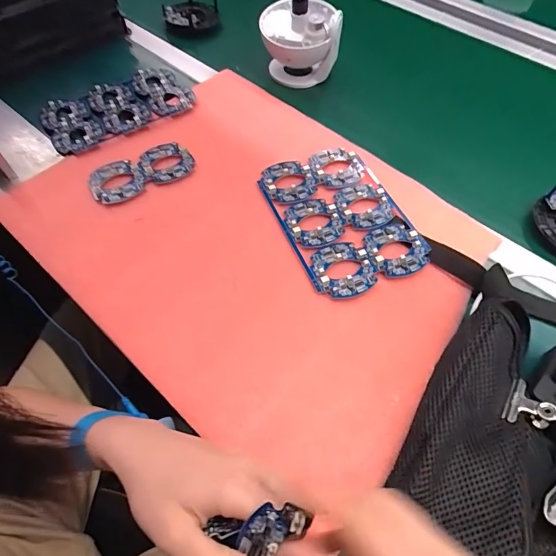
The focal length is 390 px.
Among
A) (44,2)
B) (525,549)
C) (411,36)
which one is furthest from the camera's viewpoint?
(411,36)

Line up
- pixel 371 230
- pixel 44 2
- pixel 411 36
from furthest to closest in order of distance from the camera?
pixel 411 36 > pixel 44 2 > pixel 371 230

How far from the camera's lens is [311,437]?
33.6cm

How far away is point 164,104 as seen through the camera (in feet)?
1.833

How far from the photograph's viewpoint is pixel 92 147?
512 millimetres

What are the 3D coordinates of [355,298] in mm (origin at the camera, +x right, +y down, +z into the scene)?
(80, 21, 401)

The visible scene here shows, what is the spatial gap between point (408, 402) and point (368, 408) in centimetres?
3.5

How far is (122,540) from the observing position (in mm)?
533

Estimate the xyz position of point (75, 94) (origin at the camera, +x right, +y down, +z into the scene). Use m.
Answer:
(-0.303, -0.274, 0.583)

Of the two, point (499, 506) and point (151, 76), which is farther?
point (151, 76)

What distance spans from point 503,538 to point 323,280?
24.7 centimetres

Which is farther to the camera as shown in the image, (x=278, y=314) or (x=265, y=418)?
(x=278, y=314)

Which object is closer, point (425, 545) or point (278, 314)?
point (425, 545)

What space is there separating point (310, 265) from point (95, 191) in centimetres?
27.5

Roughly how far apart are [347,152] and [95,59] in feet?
1.444

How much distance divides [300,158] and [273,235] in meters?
0.124

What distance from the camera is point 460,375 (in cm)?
30.9

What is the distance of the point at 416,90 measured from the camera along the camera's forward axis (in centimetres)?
100.3

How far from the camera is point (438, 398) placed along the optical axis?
12.28 inches

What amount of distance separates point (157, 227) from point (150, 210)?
2.5 cm

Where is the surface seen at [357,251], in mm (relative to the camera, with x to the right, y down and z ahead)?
(87, -29, 427)

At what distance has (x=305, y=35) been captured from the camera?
563mm

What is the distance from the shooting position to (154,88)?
0.588m
